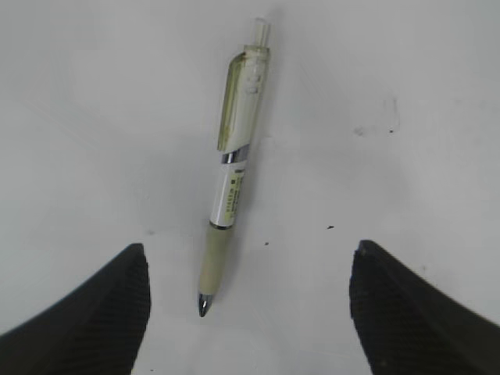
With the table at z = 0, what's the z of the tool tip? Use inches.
2.7
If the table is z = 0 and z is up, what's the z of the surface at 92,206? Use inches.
0.0
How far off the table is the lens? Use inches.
7.0
